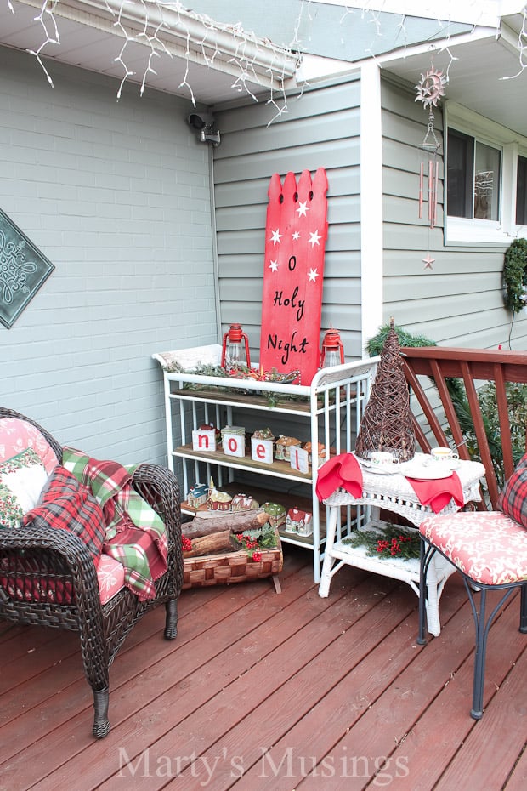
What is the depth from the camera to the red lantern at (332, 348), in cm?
318.9
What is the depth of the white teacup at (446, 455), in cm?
271.1
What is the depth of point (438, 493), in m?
2.467
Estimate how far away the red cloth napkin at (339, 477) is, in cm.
271.9
